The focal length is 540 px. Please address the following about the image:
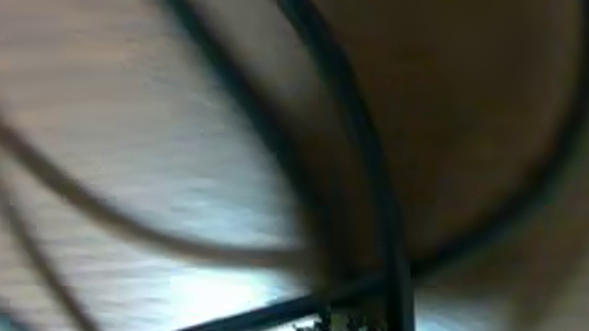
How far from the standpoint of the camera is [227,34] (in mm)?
96

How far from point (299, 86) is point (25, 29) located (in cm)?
5.1

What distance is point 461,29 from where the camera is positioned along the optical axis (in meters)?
0.089

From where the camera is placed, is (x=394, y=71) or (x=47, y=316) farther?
(x=47, y=316)

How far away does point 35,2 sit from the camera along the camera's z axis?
0.101m

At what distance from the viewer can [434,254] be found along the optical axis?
0.321 ft

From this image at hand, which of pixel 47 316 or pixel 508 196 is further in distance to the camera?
pixel 47 316

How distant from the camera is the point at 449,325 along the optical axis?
100 millimetres

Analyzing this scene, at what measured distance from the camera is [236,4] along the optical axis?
0.095 meters

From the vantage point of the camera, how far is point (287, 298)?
4.12 inches

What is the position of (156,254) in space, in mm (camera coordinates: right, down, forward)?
(-27, 18, 107)

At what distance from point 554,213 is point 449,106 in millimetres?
27

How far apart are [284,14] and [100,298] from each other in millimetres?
67

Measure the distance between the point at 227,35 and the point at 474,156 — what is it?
48mm

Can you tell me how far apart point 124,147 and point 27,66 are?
2.3 cm

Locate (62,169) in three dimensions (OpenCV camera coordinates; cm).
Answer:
(-4.4, 0.1, 10.7)

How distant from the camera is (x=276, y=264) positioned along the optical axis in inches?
4.08

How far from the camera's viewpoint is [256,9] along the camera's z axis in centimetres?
9.4

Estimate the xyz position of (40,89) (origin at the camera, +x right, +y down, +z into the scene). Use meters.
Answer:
(-0.047, -0.014, 0.104)

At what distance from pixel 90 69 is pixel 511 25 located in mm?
74
